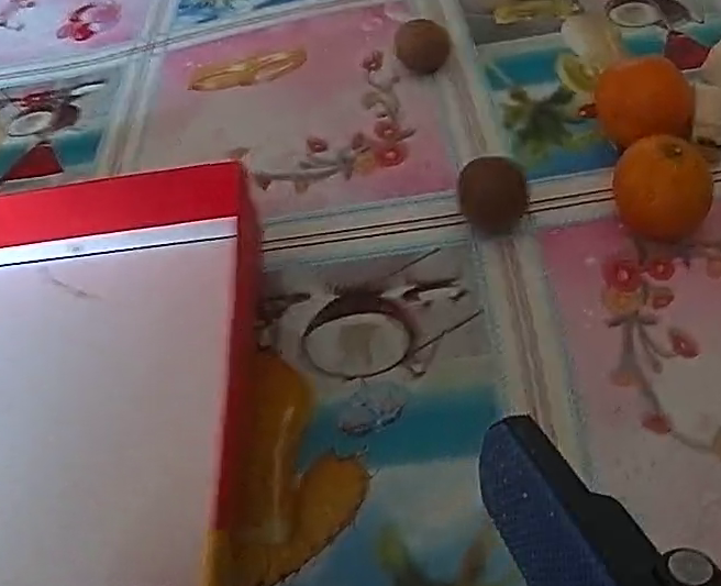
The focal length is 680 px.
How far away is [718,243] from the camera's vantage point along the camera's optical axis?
192 mm

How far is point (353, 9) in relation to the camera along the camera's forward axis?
0.983ft

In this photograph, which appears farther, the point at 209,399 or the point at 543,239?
the point at 543,239

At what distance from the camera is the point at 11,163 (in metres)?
0.271

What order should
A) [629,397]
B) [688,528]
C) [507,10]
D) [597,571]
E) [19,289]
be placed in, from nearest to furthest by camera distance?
[597,571]
[688,528]
[629,397]
[19,289]
[507,10]

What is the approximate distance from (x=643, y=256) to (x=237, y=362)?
0.124 metres

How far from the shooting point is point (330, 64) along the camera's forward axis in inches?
10.94

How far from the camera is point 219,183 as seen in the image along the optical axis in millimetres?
196

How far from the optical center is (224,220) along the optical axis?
20.7 cm

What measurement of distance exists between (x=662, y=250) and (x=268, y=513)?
13.7cm

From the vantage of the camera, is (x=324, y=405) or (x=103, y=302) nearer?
(x=324, y=405)

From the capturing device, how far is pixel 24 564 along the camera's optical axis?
15.0 cm

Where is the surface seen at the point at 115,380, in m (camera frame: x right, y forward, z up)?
(-0.069, 0.184, -0.026)

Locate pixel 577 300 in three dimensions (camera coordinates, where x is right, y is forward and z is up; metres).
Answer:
(0.063, 0.190, -0.003)

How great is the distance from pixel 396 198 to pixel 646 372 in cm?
10.1

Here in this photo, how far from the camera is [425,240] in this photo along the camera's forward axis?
21.3 cm

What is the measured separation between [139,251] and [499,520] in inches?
6.01

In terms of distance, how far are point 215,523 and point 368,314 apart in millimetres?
87

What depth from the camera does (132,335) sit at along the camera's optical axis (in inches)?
7.59

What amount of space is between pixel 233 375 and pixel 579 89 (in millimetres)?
174

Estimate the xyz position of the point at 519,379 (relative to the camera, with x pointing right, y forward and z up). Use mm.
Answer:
(43, 178, -23)

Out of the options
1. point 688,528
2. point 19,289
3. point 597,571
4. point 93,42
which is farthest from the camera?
point 93,42

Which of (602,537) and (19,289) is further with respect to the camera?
(19,289)
